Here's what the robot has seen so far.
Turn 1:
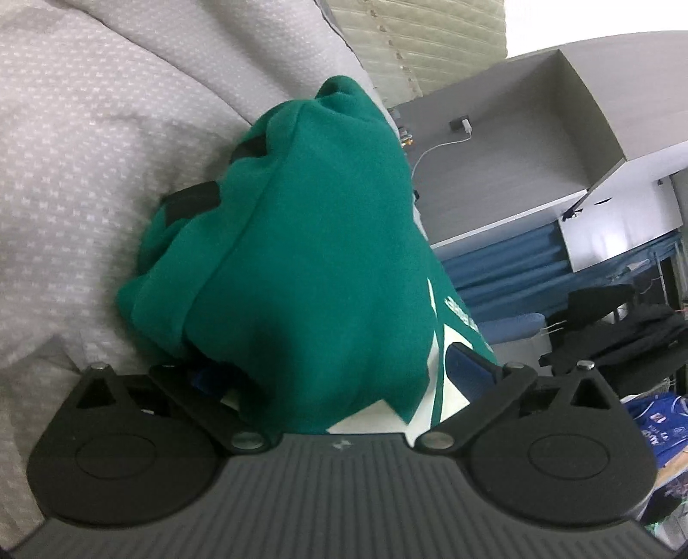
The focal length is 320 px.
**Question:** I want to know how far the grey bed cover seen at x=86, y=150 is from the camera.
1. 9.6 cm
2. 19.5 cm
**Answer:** 1.

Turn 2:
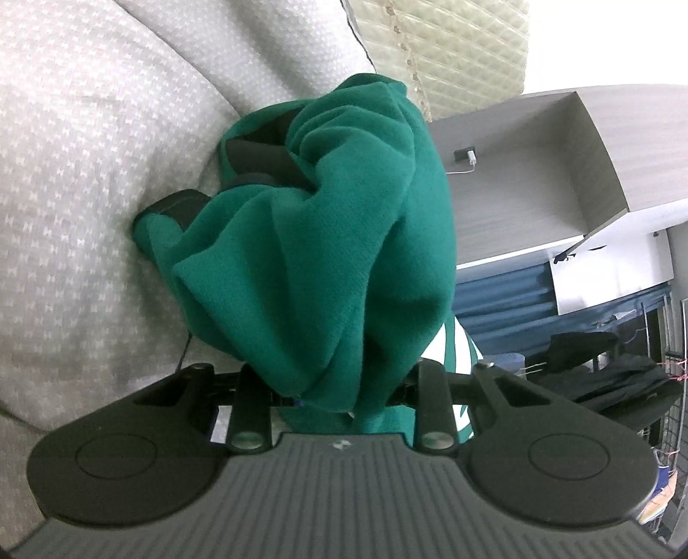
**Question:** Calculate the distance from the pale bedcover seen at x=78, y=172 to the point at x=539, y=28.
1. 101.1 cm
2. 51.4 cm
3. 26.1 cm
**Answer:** 1.

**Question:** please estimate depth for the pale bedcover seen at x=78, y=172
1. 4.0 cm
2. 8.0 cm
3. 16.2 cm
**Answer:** 2.

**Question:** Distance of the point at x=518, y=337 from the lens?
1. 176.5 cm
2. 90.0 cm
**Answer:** 1.

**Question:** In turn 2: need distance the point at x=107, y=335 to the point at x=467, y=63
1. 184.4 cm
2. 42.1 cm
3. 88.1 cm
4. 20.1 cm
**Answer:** 3.

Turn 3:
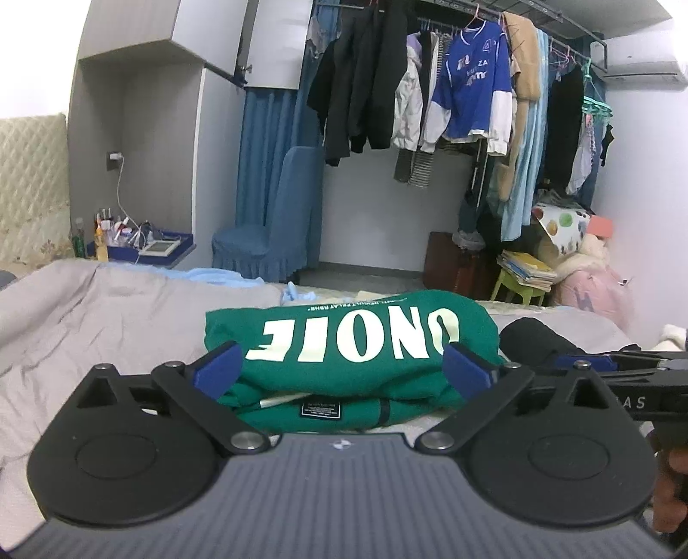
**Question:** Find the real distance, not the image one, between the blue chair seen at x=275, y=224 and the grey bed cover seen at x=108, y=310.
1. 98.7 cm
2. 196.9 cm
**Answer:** 1.

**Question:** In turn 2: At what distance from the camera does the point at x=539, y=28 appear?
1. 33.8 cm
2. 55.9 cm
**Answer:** 2.

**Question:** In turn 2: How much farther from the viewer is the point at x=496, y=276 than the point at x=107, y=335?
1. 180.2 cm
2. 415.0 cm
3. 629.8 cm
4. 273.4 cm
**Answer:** 1.

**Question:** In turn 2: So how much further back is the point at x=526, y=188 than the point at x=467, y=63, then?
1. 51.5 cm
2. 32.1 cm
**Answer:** 1.

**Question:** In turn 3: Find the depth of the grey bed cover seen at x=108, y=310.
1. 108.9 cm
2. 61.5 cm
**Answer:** 2.

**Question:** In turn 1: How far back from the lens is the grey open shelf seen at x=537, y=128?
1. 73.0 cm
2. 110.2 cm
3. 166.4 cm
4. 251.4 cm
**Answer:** 2.

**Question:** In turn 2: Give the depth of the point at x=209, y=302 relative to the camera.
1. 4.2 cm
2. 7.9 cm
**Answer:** 2.

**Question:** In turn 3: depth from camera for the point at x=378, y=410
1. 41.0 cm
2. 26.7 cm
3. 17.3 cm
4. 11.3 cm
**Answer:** 1.

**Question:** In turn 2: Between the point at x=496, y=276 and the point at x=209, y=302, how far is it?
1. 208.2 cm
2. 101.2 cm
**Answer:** 1.

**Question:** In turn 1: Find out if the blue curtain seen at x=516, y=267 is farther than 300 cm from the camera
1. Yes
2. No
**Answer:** 2.

